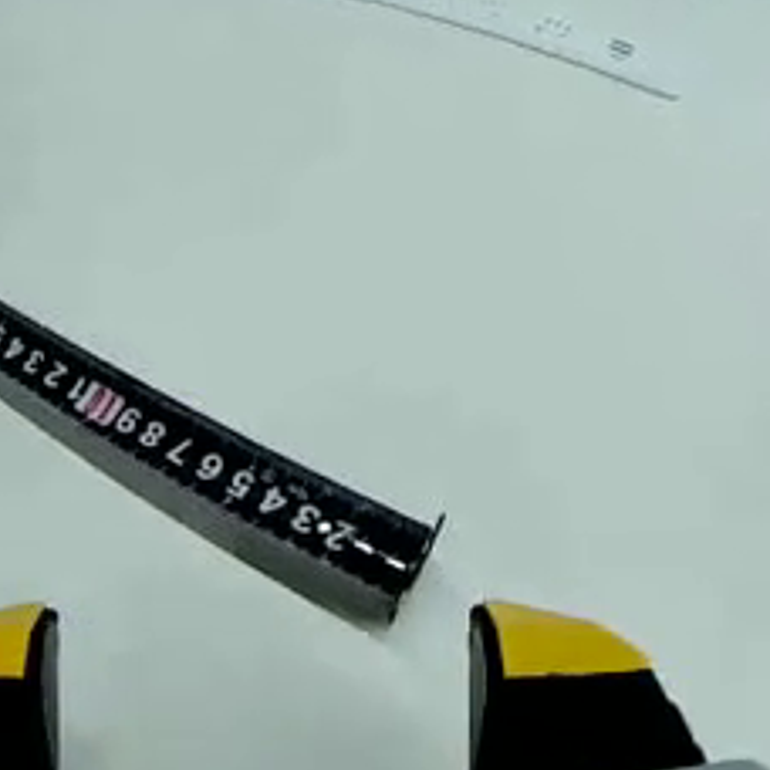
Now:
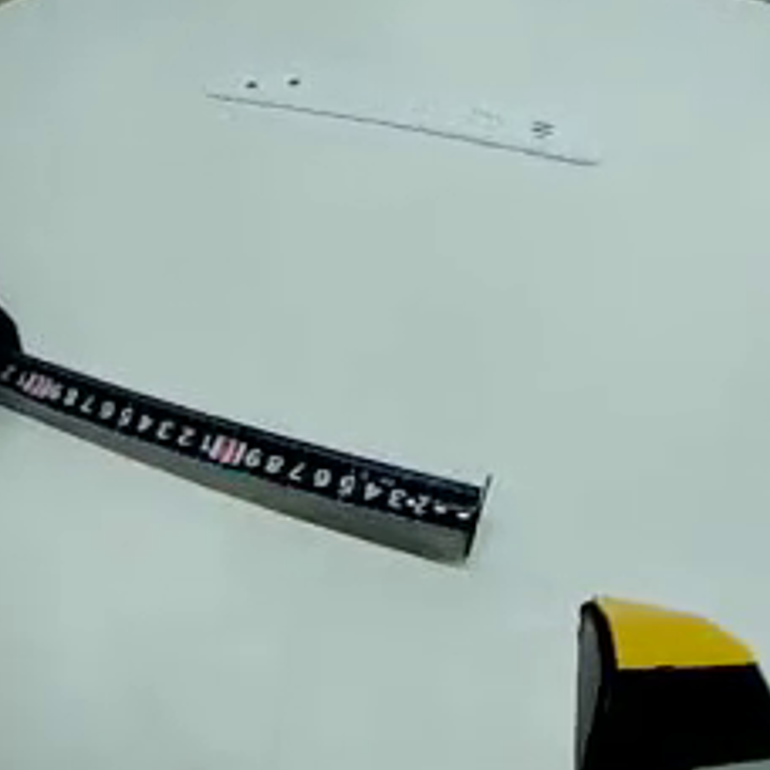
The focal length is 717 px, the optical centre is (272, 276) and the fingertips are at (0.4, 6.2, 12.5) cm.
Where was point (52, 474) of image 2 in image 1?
out of view
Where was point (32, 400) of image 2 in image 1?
out of view
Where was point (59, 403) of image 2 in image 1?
out of view
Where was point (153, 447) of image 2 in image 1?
[15, 383]
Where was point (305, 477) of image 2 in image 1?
[187, 461]
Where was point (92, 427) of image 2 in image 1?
out of view
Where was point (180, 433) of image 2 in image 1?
[50, 370]
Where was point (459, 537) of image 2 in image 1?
[377, 590]
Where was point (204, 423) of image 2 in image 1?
[80, 362]
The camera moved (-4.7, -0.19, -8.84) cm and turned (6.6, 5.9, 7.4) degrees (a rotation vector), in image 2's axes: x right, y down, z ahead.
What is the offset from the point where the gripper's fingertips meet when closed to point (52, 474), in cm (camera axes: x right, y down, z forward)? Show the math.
Match in image 1: out of view, so can't triangulate
Depth by eye ≈ 29.0 cm
Right of the camera ≈ -9.5 cm
Down from the camera ≈ 8.5 cm
From the fingertips = (right, down, depth) - fingertips = (-9.5, 8.5, 29.0) - (0.4, 6.2, 12.5) = (-9.9, 2.3, 16.5) cm
Would the fingertips close on that exact spot? no
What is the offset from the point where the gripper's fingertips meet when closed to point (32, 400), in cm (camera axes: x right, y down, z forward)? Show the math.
Match in image 1: out of view, so can't triangulate
Depth by eye ≈ 31.4 cm
Right of the camera ≈ -11.1 cm
Down from the camera ≈ 5.7 cm
From the fingertips = (right, down, depth) - fingertips = (-11.1, 5.7, 31.4) - (0.4, 6.2, 12.5) = (-11.5, -0.5, 18.9) cm
Would the fingertips close on that exact spot? no
